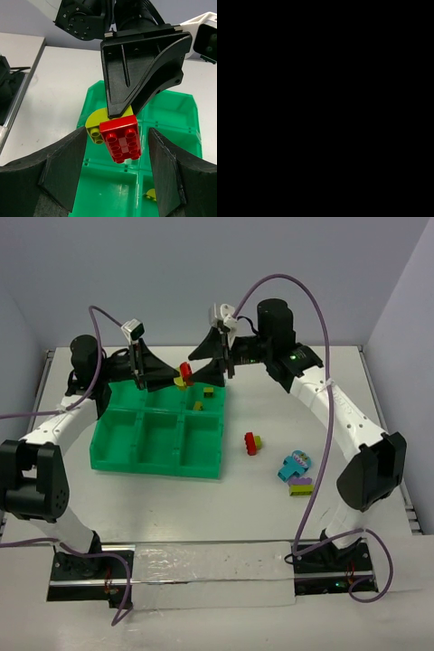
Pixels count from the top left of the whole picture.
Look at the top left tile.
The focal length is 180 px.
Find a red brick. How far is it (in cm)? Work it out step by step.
Pixel: (120, 138)
Edge pixels: (105, 144), (139, 135)
Size in the image = √((139 - 105)² + (144 - 135)²) = 35 px
True size ≈ 3.1 cm
Depth = focal length × true size / size in the image = 180 × 3.1 / 35 = 15.9 cm
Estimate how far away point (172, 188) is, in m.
0.075
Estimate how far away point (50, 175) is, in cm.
7.9
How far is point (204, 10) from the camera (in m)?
0.616
